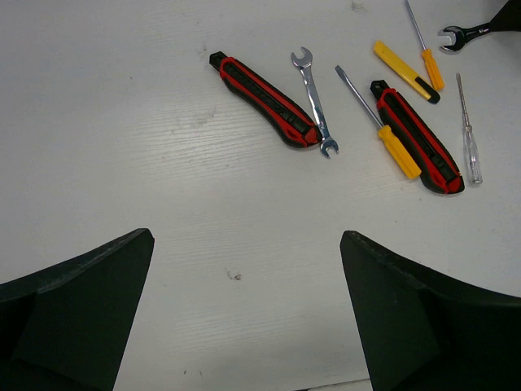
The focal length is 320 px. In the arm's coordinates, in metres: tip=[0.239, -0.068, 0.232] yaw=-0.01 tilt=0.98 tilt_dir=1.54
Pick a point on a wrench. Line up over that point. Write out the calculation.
Wrench: pixel (303, 63)
Going straight down, the gripper lands at: (248, 232)
Error right in the picture ~ 0.065 m
Error up in the picture ~ 0.201 m
Picture right, in the arm's axes = (cos(yaw), sin(yaw)) = (cos(-0.01), sin(-0.01)) = (1.000, -0.010)
Picture up, in the arm's axes = (-sin(yaw), cos(yaw)) = (0.010, 1.000)
Move = error right * picture right + error up * picture up = 0.065 * (1.000, -0.010) + 0.201 * (0.010, 1.000) = (0.067, 0.200) m
New position = tip + move = (0.239, -0.068) + (0.067, 0.200) = (0.306, 0.132) m
Distance to move = sqrt(0.067**2 + 0.200**2) = 0.211 m
Lined up before the move (within 0.02 m)? 0.211 >= 0.02, so no
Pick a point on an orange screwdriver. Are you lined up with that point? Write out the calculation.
Orange screwdriver: pixel (433, 71)
Going straight down, the gripper lands at: (248, 232)
Error right in the picture ~ 0.218 m
Error up in the picture ~ 0.189 m
Picture right, in the arm's axes = (cos(yaw), sin(yaw)) = (cos(-0.01), sin(-0.01)) = (1.000, -0.010)
Picture up, in the arm's axes = (-sin(yaw), cos(yaw)) = (0.010, 1.000)
Move = error right * picture right + error up * picture up = 0.218 * (1.000, -0.010) + 0.189 * (0.010, 1.000) = (0.220, 0.187) m
New position = tip + move = (0.239, -0.068) + (0.220, 0.187) = (0.459, 0.119) m
Distance to move = sqrt(0.220**2 + 0.187**2) = 0.289 m
Lined up (within 0.02 m)? 0.289 >= 0.02, so no
